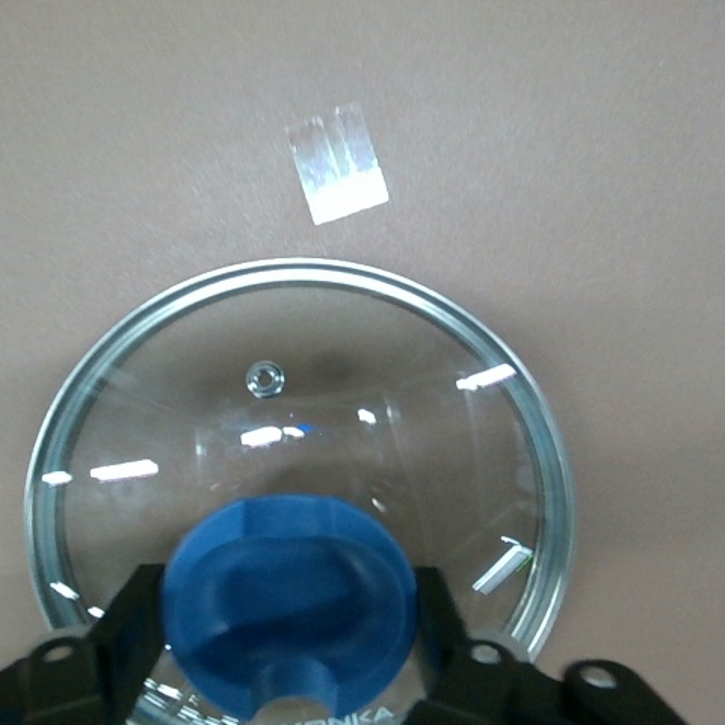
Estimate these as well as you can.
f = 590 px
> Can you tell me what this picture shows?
A round glass lid with a blue knob sits on a plain greyish-brown surface near a small piece of clear, shiny material, with black gripper parts at the bottom edge.
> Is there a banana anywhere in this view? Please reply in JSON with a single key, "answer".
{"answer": "no"}
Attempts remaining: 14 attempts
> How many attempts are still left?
There are 14 attempts left.
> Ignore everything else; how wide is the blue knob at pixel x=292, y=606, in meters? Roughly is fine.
about 0.06 m
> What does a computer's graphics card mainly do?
Renders images for display
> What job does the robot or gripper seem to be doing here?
It seems to be handling a glass lid by its knob.
